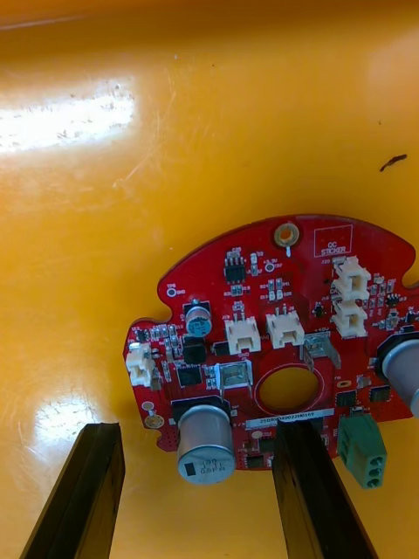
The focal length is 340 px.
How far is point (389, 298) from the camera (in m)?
0.092
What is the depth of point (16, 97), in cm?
8.3
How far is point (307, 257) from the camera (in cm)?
8.5
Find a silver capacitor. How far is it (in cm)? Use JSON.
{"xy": [207, 450], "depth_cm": 9.0}
